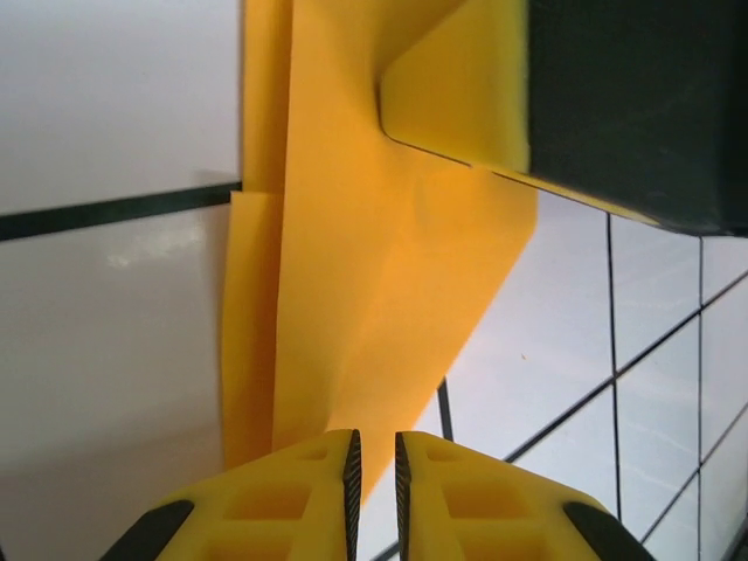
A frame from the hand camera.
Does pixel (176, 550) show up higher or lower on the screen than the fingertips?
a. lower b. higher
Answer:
a
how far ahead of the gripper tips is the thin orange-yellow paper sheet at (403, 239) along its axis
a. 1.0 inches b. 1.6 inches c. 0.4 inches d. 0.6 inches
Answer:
b
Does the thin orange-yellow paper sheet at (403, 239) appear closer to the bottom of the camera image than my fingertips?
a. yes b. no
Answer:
b
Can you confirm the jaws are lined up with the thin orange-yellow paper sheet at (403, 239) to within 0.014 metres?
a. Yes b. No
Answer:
b
